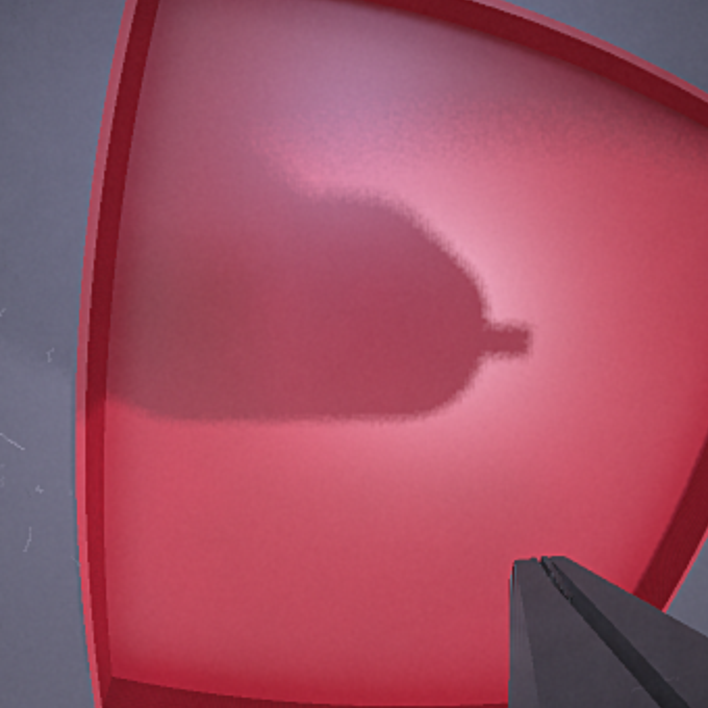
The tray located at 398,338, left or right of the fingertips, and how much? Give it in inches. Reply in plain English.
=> Roughly 0.8 inches to the left for the tray located at 398,338.
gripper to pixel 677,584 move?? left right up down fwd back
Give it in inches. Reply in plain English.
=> 4.6 inches to the right, 3.0 inches down and 2.6 inches forward in the hand's frame.
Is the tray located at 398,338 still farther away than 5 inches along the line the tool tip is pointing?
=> No
